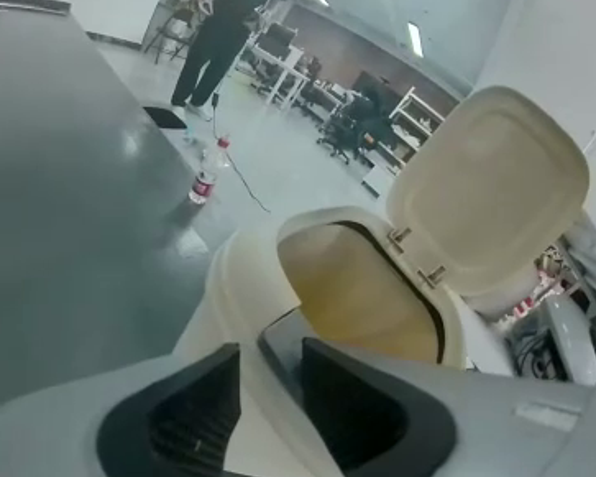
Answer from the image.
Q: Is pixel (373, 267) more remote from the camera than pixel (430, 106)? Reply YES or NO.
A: NO
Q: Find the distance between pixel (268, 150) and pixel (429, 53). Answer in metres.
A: About 3.7 m apart.
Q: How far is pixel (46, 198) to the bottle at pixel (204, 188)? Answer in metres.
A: About 0.4 m apart.
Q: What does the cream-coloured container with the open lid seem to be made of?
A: Plastic, by the look of it.
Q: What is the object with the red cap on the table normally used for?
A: It is normally used for holding a drink.
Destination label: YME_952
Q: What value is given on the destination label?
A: The destination label is YME_952.
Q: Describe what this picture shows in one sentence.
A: A gripper is at the rim of an open cream-coloured bin beside a grey table with a bottle on it, with a person standing and office furniture in the background.
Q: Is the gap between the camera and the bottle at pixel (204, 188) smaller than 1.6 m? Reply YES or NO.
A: YES
